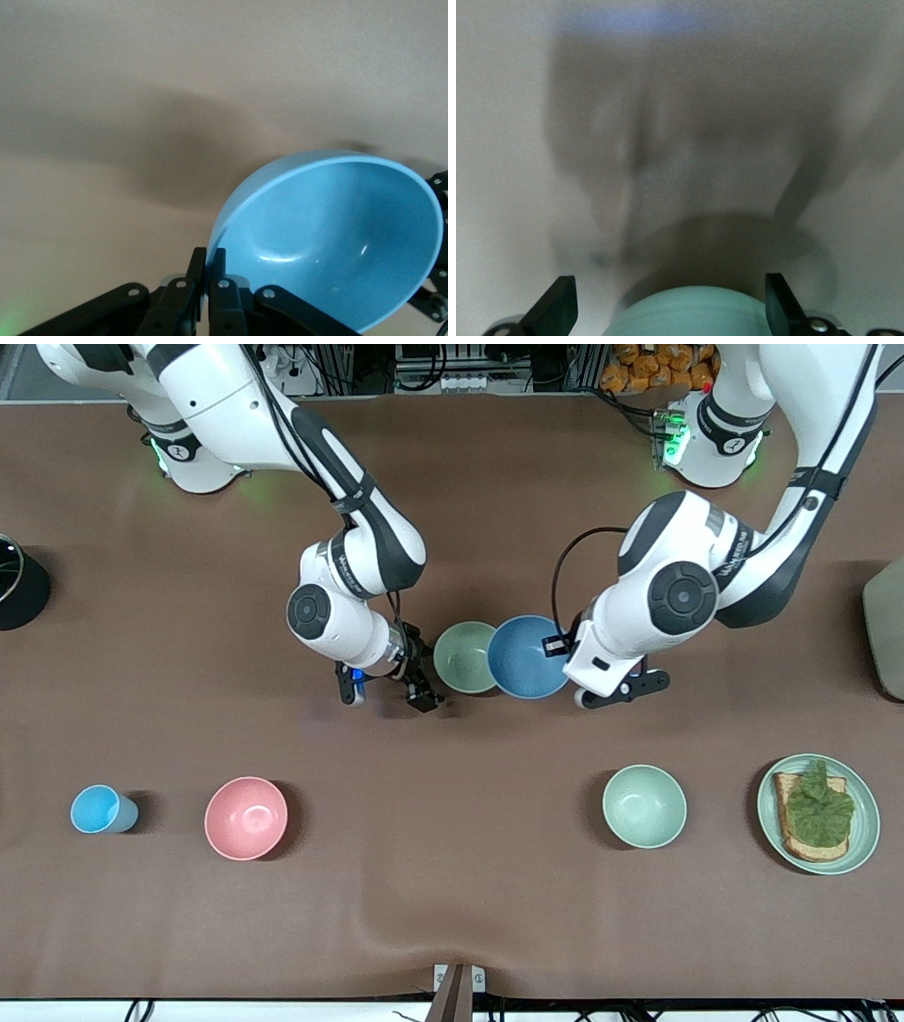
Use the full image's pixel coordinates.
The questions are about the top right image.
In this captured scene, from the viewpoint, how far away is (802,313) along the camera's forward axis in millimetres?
114

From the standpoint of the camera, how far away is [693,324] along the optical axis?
0.139m

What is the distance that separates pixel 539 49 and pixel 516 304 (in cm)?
16.2

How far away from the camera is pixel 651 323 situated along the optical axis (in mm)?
144

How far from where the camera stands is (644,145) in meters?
0.142

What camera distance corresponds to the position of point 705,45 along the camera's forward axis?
11.8cm

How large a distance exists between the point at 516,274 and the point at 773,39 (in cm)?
18.6

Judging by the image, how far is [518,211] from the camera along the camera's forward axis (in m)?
0.166

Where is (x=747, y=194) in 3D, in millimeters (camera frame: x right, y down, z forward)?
(32, 13, 152)

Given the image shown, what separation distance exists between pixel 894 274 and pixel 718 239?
0.102 meters

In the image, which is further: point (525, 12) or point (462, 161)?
point (462, 161)

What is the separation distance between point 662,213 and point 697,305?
0.151 ft

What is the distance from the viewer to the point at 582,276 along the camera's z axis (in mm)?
189

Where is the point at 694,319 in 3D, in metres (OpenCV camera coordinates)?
(0.006, 0.066, 0.141)

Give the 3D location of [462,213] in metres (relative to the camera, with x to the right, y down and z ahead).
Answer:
(-0.112, 0.023, 0.169)

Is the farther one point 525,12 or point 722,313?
point 722,313

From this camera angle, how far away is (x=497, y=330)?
0.347 feet

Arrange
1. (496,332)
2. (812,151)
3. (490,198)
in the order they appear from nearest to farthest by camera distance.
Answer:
(496,332) < (812,151) < (490,198)

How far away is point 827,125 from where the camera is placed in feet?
0.431

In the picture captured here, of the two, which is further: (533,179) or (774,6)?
(533,179)

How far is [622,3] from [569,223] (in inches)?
4.30

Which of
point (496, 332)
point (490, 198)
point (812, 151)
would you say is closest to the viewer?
point (496, 332)

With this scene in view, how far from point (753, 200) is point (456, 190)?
0.477 feet
